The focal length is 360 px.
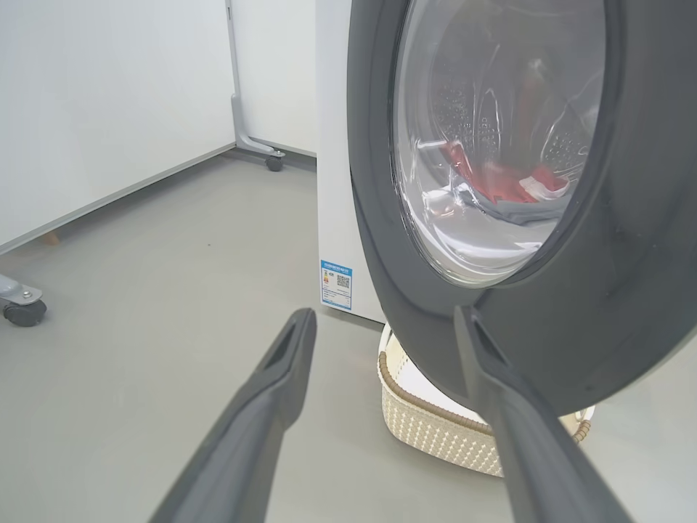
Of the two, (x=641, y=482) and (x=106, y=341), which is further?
(x=106, y=341)

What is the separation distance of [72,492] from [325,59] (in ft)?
2.129

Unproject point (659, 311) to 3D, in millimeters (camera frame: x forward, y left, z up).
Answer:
(126, -123, -19)

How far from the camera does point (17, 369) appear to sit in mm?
596

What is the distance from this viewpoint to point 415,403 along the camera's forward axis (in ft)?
1.346

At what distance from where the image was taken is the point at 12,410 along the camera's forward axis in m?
0.537

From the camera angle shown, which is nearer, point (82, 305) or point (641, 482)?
point (641, 482)

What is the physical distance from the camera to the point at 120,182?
0.960 metres

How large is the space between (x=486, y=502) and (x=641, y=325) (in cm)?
45.0

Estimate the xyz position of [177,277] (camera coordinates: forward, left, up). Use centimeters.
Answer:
(81.1, 37.2, -3.5)

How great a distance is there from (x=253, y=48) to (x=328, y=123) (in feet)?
2.633

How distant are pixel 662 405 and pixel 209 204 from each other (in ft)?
3.899

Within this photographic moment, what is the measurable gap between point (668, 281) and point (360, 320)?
62.5cm

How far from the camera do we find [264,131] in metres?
1.293

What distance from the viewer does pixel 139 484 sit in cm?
46.2

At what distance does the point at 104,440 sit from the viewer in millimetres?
507

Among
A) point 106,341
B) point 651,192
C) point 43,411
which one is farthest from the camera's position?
point 106,341

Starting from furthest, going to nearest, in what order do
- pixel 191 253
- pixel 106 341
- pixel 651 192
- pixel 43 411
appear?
1. pixel 191 253
2. pixel 106 341
3. pixel 43 411
4. pixel 651 192

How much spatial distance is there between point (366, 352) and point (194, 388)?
296 mm

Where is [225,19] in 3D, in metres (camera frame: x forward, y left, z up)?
(1.097, 0.362, 0.715)

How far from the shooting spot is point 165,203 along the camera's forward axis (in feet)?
3.518

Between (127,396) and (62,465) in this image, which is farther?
(127,396)

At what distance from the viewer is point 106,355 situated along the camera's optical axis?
2.065ft
